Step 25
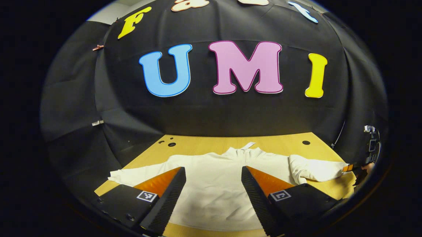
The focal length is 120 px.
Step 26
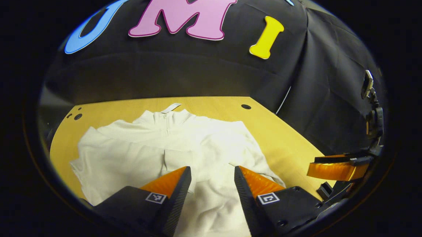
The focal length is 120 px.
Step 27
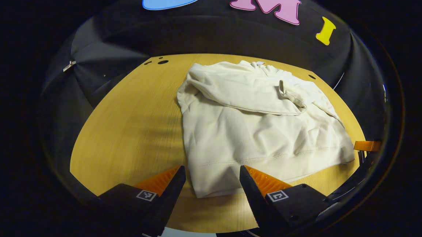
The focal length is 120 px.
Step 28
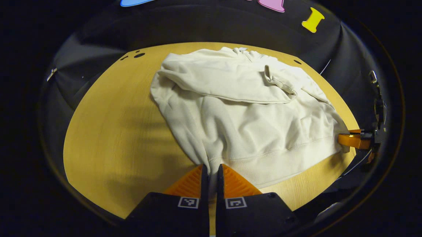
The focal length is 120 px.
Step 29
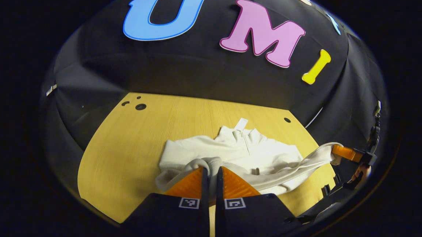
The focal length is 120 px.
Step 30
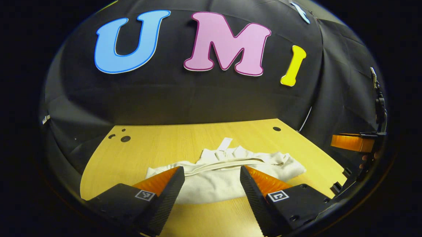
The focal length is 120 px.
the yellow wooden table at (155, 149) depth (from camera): 0.41m
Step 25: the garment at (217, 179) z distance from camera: 0.38m
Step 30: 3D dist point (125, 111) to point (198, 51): 0.45m
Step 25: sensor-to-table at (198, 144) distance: 0.67m
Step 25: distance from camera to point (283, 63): 0.44m
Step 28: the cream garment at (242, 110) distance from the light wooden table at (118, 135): 0.24m
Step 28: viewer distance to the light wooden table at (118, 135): 0.17m
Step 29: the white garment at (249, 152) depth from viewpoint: 0.38m
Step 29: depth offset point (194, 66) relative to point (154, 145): 0.09m
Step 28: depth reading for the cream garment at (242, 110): 0.20m
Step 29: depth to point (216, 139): 0.41m
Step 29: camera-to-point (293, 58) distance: 0.35m
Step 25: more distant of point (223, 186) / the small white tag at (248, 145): The small white tag at (248, 145)
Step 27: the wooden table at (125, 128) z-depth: 0.21m
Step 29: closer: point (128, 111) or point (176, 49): Point (176, 49)
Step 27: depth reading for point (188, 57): 0.49m
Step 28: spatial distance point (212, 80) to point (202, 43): 0.41m
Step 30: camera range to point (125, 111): 0.46m
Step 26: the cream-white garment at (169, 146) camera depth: 0.27m
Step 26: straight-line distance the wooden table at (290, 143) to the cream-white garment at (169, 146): 0.42m
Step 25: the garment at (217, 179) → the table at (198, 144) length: 0.31m
